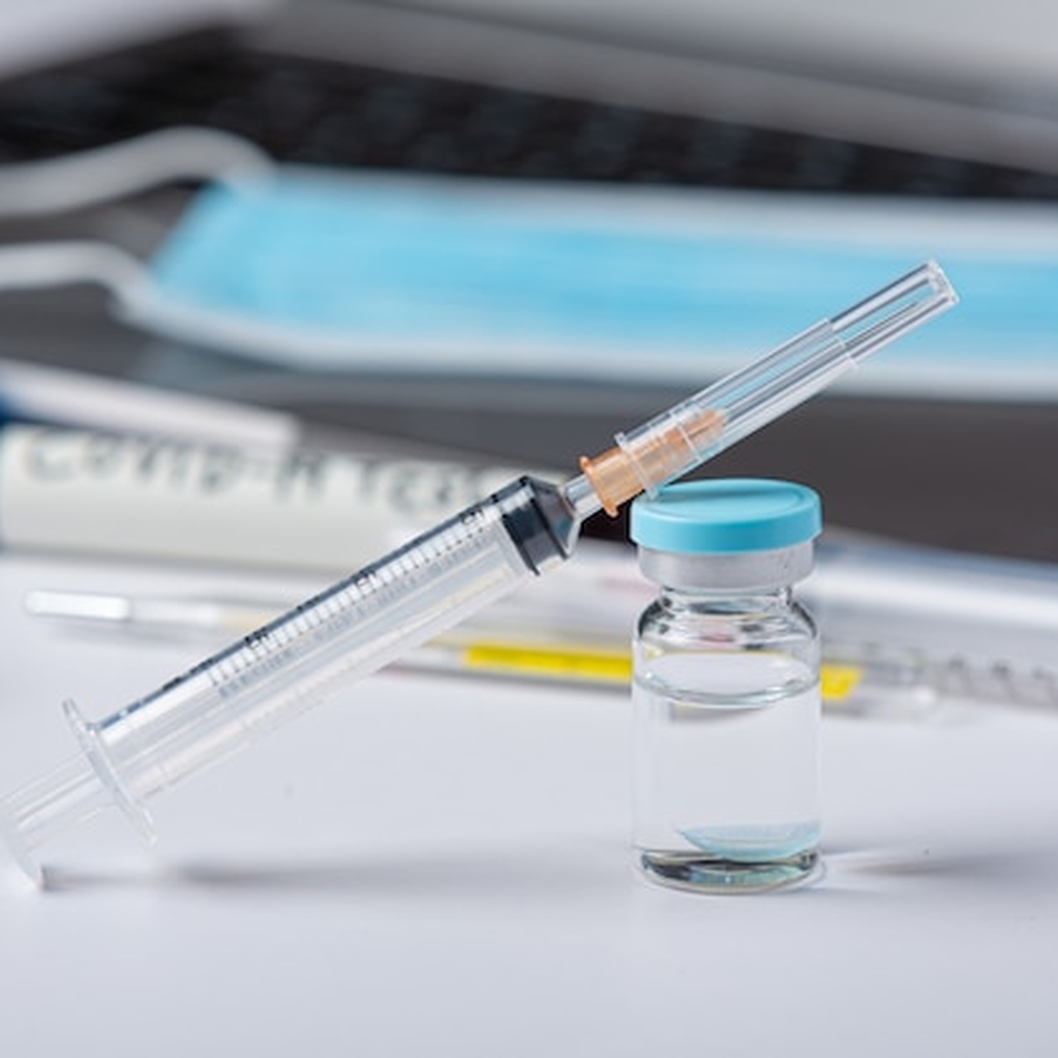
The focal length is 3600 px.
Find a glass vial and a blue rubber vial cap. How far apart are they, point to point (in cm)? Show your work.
Glass vial: at (724, 688), depth ≈ 36.0 cm
Blue rubber vial cap: at (726, 516), depth ≈ 34.7 cm
Difference across the image ≈ 1.7 cm
Depth difference = 36.0 − 34.7 = 1.3 cm
Straight-line distance = √(difference across the image² + depth difference²) = √(1.7² + 1.3²) = 2.1 cm
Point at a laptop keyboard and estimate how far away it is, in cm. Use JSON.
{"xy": [419, 133], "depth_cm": 63.5}
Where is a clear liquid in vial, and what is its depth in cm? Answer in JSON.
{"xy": [726, 770], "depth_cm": 36.3}
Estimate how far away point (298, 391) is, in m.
0.50
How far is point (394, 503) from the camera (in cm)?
44.6
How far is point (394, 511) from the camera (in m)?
0.45
